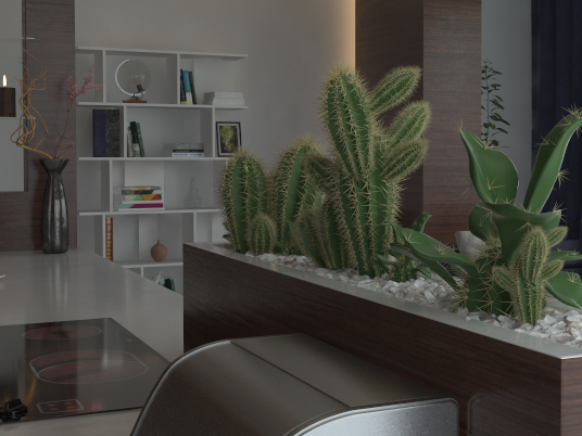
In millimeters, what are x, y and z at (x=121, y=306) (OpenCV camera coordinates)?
(-394, 206, 2289)

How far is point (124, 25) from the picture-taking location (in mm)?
6684

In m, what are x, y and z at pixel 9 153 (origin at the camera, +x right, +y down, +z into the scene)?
(-1.84, -0.43, 6.46)

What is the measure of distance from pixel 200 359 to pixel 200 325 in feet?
1.73

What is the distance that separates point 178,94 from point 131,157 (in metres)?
0.53

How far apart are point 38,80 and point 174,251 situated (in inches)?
133

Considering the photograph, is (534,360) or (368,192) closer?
(534,360)

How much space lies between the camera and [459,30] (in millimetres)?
6337

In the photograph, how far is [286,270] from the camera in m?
1.24

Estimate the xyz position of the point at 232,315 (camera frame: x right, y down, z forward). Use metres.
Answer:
(-0.08, 0.14, 1.41)

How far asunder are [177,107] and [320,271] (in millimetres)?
5581

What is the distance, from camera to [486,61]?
25.1 ft

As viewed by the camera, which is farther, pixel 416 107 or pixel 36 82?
pixel 36 82

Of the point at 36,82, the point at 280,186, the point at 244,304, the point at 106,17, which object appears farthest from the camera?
the point at 106,17

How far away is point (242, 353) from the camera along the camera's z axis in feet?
3.36

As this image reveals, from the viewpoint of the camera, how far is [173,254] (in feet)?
22.7

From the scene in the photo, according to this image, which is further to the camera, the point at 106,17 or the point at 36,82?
the point at 106,17

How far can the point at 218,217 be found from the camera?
6977 millimetres

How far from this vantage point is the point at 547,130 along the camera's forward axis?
7642mm

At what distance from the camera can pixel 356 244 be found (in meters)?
1.18

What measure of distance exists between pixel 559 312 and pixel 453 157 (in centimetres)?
556

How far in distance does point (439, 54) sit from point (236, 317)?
5.16 m

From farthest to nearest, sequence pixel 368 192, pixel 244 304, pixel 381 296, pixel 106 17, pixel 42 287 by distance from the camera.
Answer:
pixel 106 17
pixel 42 287
pixel 244 304
pixel 368 192
pixel 381 296
